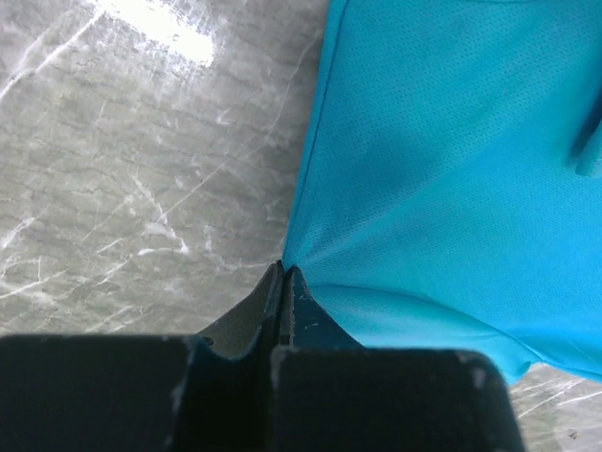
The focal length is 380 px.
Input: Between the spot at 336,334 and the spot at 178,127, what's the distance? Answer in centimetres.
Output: 10.1
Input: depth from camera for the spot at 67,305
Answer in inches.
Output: 7.8
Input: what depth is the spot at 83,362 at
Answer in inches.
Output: 1.3
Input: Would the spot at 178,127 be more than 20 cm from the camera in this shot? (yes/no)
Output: no
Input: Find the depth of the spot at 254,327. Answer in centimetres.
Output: 8.4
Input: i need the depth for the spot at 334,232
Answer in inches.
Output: 6.5
